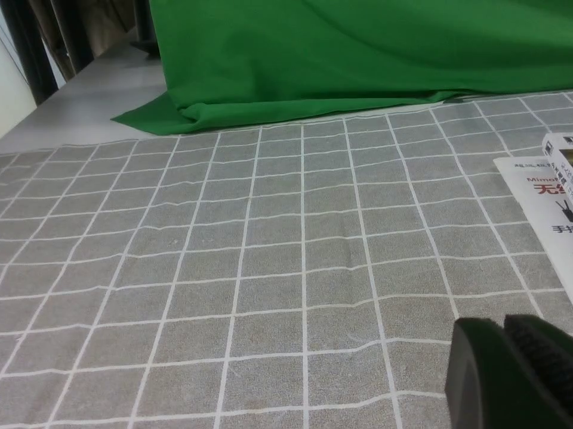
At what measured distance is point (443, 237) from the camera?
383 millimetres

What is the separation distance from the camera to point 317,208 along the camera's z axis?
1.443 feet

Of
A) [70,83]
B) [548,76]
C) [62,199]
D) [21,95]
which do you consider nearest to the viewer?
[62,199]

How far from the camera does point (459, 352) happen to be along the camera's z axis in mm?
110

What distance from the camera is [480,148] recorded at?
48.2 centimetres

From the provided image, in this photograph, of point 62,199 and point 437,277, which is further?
point 62,199

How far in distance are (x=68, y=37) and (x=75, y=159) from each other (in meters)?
0.475

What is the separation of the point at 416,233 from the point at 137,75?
1.858 ft

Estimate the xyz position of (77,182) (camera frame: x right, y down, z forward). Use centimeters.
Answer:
(-20.9, -3.3, 54.5)

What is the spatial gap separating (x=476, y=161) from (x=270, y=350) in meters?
0.259

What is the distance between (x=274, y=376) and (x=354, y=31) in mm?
391

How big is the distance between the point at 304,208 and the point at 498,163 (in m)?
0.169

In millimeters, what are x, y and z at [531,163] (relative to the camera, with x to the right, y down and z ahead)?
(203, -42, 445)

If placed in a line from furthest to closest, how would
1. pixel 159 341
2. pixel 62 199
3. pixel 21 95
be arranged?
pixel 21 95 → pixel 62 199 → pixel 159 341

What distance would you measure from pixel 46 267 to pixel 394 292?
0.271 m

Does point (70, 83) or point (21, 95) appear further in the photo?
point (21, 95)

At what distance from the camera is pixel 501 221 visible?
15.23 inches

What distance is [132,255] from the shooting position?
16.68 inches

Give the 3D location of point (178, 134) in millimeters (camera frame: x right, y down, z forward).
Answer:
(-121, -89, 608)

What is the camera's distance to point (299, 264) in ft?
1.253

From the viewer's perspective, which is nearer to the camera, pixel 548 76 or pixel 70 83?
pixel 548 76

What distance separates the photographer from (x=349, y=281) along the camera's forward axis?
35.8 centimetres

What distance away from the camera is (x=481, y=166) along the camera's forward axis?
0.455m
